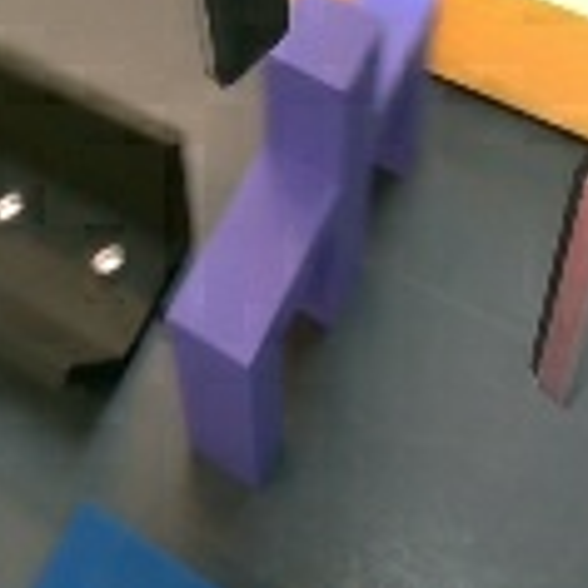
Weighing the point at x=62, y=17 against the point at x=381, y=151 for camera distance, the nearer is the point at x=381, y=151.
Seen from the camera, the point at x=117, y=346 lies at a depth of 31.5 cm.
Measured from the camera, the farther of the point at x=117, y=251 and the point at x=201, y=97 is the point at x=201, y=97.
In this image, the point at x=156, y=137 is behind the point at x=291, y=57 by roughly 5.6 cm.
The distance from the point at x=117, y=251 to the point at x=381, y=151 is 12.2 cm.
